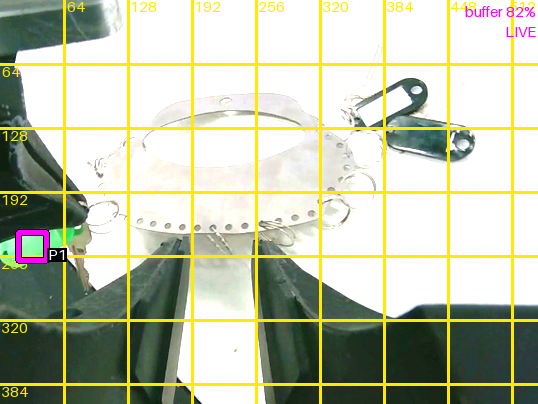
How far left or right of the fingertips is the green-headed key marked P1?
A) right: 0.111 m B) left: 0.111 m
B
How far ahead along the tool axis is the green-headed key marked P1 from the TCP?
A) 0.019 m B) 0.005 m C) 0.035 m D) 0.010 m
C
